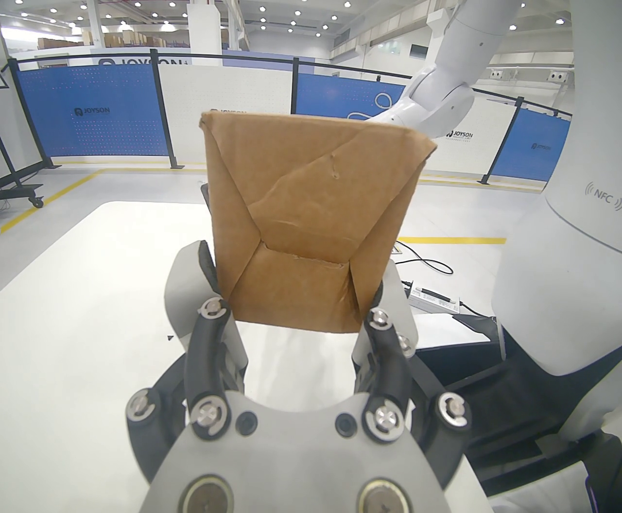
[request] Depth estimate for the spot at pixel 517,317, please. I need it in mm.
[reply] 310 mm
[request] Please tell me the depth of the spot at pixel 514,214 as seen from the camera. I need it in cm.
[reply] 234.5 cm
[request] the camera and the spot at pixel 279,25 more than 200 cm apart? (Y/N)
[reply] Y
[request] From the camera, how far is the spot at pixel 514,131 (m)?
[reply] 2.894 m
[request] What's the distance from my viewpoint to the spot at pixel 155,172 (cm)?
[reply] 266.8 cm
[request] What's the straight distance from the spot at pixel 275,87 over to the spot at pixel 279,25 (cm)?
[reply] 426.9 cm
